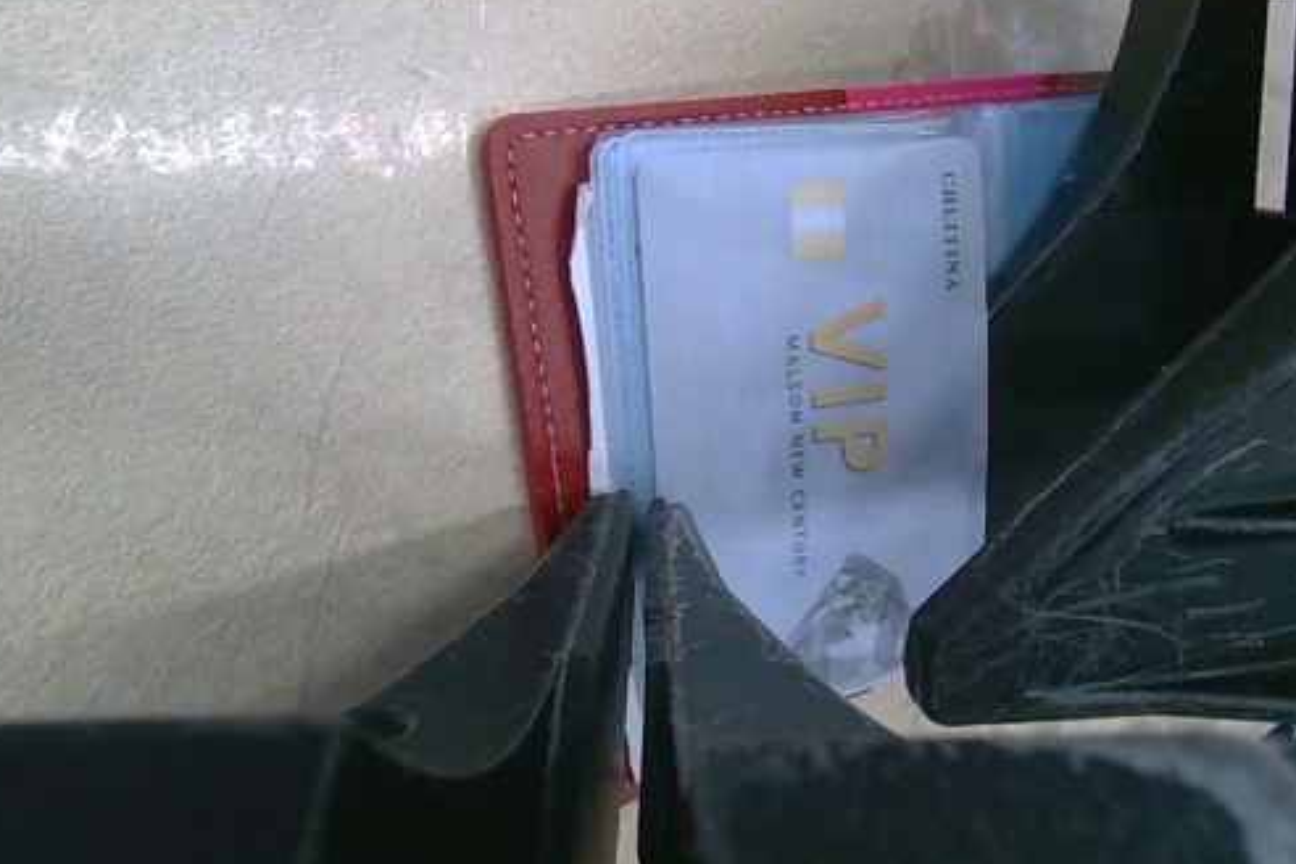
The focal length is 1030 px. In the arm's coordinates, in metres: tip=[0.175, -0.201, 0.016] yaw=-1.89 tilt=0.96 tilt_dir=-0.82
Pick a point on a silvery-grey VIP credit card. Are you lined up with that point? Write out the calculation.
Silvery-grey VIP credit card: pixel (815, 277)
Where the gripper would land, going straight down: (612, 515)
Offset right in the picture ~ 0.024 m
Offset up in the picture ~ 0.036 m
Picture right, in the arm's axes = (cos(yaw), sin(yaw)) = (cos(-1.89), sin(-1.89)) = (-0.314, -0.949)
Picture up, in the arm's axes = (-sin(yaw), cos(yaw)) = (0.949, -0.314)
Move = offset right * picture right + offset up * picture up = 0.024 * (-0.314, -0.949) + 0.036 * (0.949, -0.314) = (0.027, -0.034) m
New position = tip + move = (0.175, -0.201) + (0.027, -0.034) = (0.202, -0.235) m
Length of the move = sqrt(0.027**2 + (-0.034)**2) = 0.043 m
Lined up (within 0.02 m)? 0.043 >= 0.02, so no
